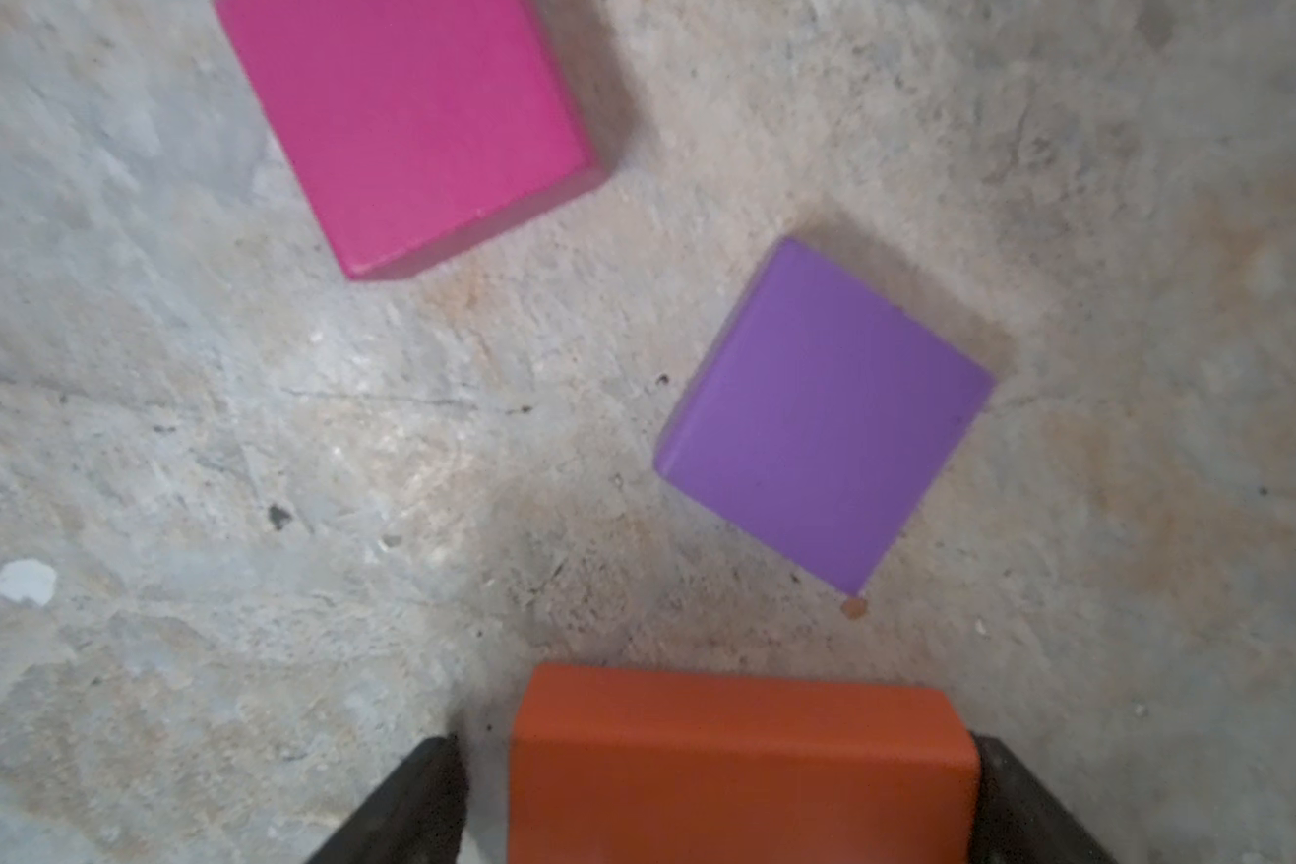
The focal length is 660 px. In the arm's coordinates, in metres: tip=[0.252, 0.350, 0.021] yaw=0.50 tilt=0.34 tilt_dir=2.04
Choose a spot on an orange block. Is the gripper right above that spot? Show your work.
Orange block: pixel (739, 807)
Going straight down, the gripper lands at: (698, 777)
Gap right in the picture ~ 0.005 m
Gap up in the picture ~ 0.004 m
Picture right, in the arm's axes = (cos(yaw), sin(yaw)) = (cos(0.50), sin(0.50)) = (0.878, 0.479)
Picture up, in the arm's axes = (-sin(yaw), cos(yaw)) = (-0.479, 0.878)
Move = gap right * picture right + gap up * picture up = 0.005 * (0.878, 0.479) + 0.004 * (-0.479, 0.878) = (0.002, 0.006) m
New position = tip + move = (0.252, 0.350) + (0.002, 0.006) = (0.254, 0.356) m
Length of the move = sqrt(0.002**2 + 0.006**2) = 0.006 m
Lined up (within 0.02 m)? 0.006 < 0.02, so yes
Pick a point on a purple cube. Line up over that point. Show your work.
Purple cube: pixel (820, 418)
Going straight down, the gripper lands at: (698, 777)
Gap right in the picture ~ 0.014 m
Gap up in the picture ~ 0.051 m
Picture right, in the arm's axes = (cos(yaw), sin(yaw)) = (cos(0.50), sin(0.50)) = (0.878, 0.479)
Picture up, in the arm's axes = (-sin(yaw), cos(yaw)) = (-0.479, 0.878)
Move = gap right * picture right + gap up * picture up = 0.014 * (0.878, 0.479) + 0.051 * (-0.479, 0.878) = (-0.012, 0.051) m
New position = tip + move = (0.252, 0.350) + (-0.012, 0.051) = (0.240, 0.401) m
Length of the move = sqrt((-0.012)**2 + 0.051**2) = 0.052 m
Lined up already (within 0.02 m)? 0.052 >= 0.02, so no
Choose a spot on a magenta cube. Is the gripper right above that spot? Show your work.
Magenta cube: pixel (406, 69)
Going straight down, the gripper lands at: (698, 777)
Gap right in the picture ~ -0.030 m
Gap up in the picture ~ 0.086 m
Picture right, in the arm's axes = (cos(yaw), sin(yaw)) = (cos(0.50), sin(0.50)) = (0.878, 0.479)
Picture up, in the arm's axes = (-sin(yaw), cos(yaw)) = (-0.479, 0.878)
Move = gap right * picture right + gap up * picture up = -0.030 * (0.878, 0.479) + 0.086 * (-0.479, 0.878) = (-0.068, 0.061) m
New position = tip + move = (0.252, 0.350) + (-0.068, 0.061) = (0.184, 0.411) m
Length of the move = sqrt((-0.068)**2 + 0.061**2) = 0.091 m
Lined up (within 0.02 m)? 0.091 >= 0.02, so no
